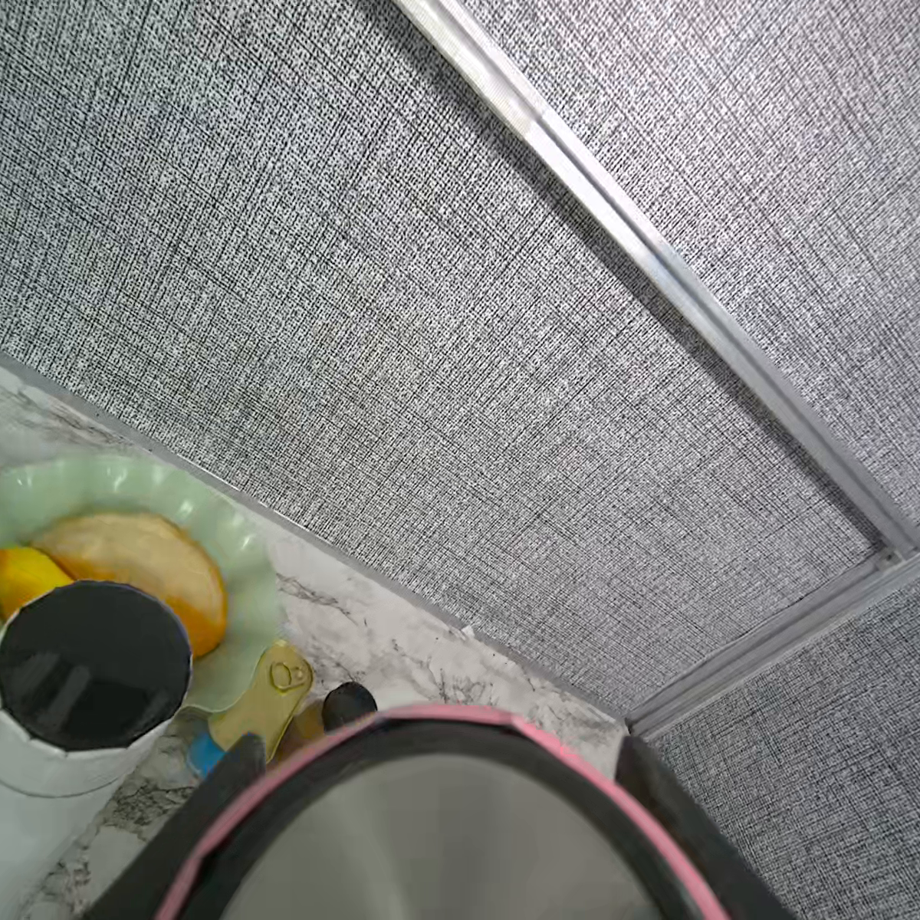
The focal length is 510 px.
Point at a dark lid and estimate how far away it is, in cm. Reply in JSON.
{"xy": [93, 659], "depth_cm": 17.8}
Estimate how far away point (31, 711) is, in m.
0.158
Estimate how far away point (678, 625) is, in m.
0.777
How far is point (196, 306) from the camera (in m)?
0.526
